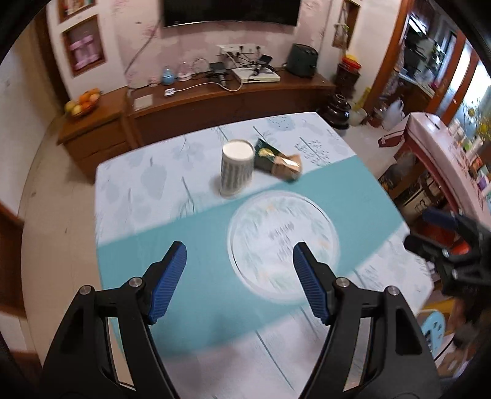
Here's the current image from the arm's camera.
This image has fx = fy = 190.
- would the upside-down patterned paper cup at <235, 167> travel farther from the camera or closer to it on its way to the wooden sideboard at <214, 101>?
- Farther
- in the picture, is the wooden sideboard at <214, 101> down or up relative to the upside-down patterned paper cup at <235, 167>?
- Up
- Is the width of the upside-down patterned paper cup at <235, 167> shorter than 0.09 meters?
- Yes
